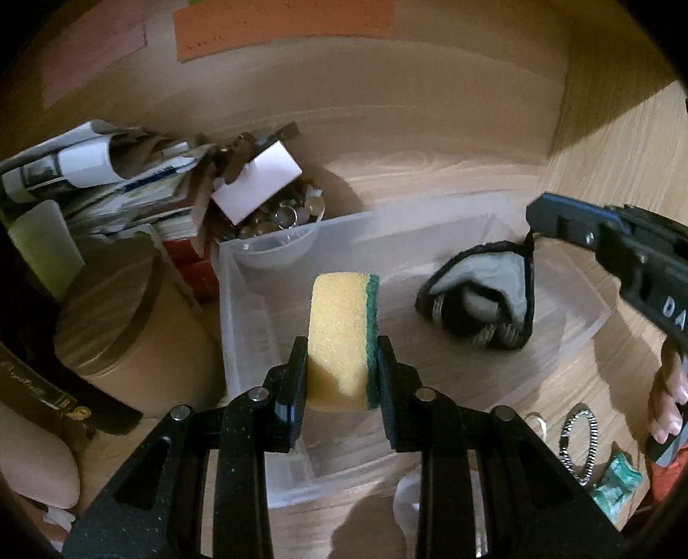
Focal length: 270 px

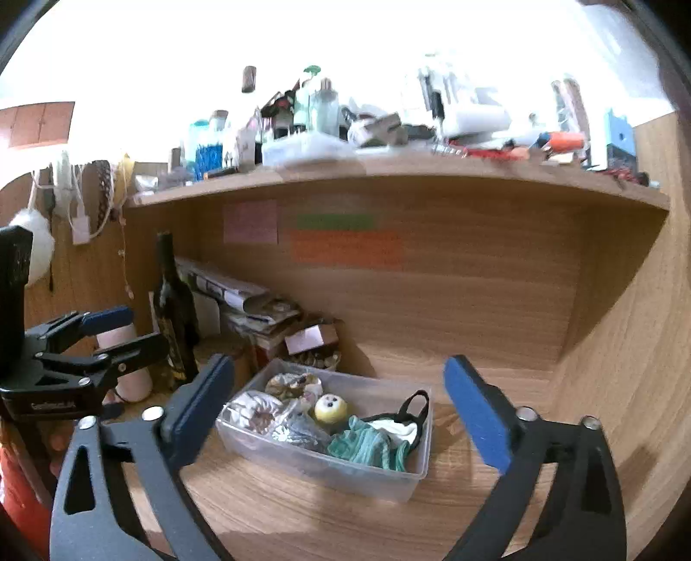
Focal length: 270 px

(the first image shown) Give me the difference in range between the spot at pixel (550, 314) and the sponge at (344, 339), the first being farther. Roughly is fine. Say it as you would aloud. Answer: ten centimetres
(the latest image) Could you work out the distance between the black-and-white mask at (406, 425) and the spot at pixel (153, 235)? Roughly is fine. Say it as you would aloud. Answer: fifty-six centimetres
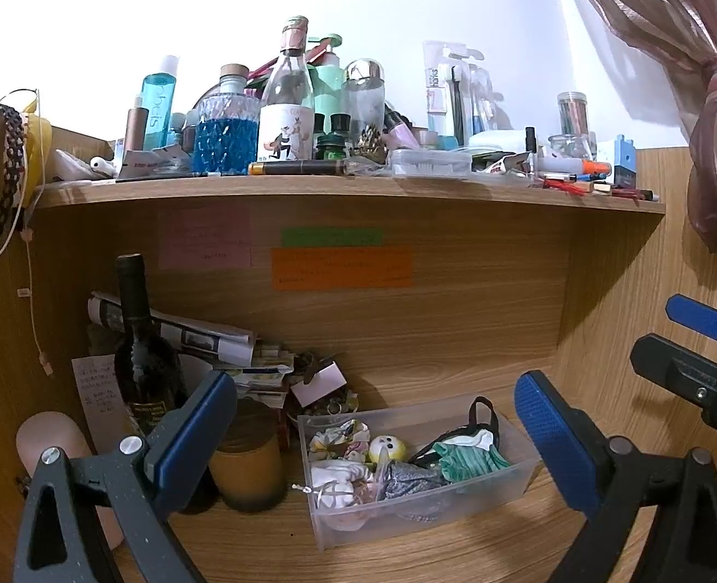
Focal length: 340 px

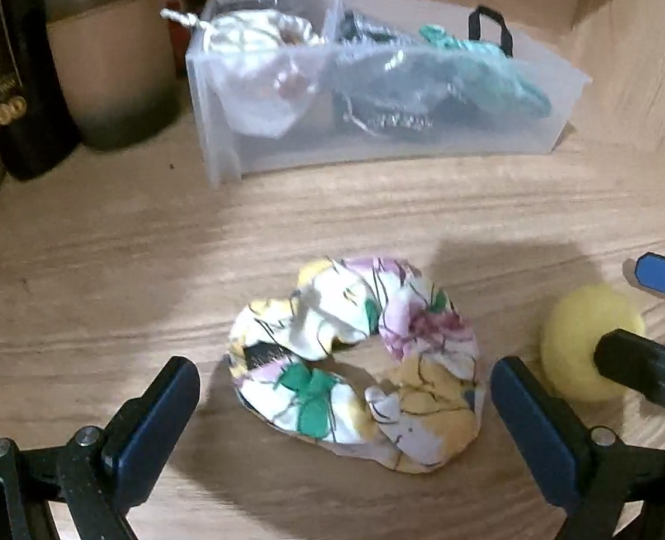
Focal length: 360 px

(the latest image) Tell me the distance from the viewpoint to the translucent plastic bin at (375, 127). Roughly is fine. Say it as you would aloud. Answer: eighteen centimetres
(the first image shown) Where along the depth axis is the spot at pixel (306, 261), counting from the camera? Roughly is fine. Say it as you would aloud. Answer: twenty centimetres
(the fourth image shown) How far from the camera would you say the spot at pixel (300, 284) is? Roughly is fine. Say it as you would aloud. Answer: thirteen centimetres
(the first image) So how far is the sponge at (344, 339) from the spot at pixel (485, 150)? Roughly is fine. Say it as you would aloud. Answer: thirty-five centimetres
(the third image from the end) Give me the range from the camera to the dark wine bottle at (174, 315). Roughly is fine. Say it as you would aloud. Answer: thirty-five centimetres
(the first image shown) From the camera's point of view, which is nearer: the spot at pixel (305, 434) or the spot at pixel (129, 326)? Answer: the spot at pixel (129, 326)
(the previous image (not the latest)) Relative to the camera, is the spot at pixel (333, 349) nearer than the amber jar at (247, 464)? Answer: no
